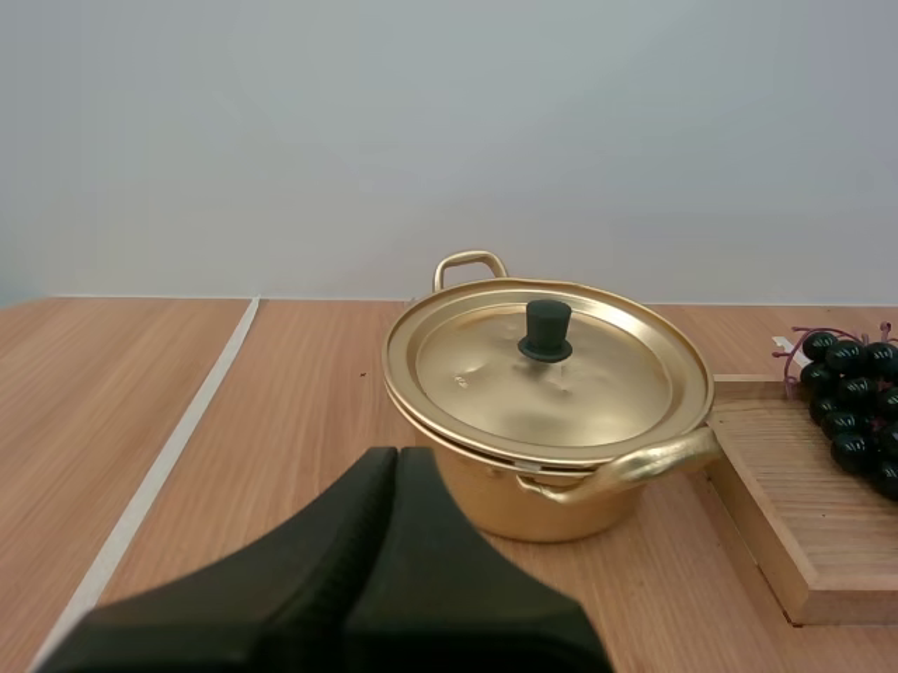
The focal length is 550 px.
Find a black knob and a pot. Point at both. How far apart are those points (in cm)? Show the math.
Black knob: pixel (543, 344), depth ≈ 27.6 cm
Pot: pixel (556, 396), depth ≈ 25.8 cm
Gap in the image plane ≈ 2.4 cm
Depth gap = 27.6 − 25.8 = 1.8 cm
Total distance = √(gap in the image plane² + depth gap²) = √(2.4² + 1.8²) = 3.0 cm
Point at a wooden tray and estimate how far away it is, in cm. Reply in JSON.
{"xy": [818, 532], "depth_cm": 27.3}
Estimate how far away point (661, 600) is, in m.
0.248
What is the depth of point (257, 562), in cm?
6.8
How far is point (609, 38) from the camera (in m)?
0.388
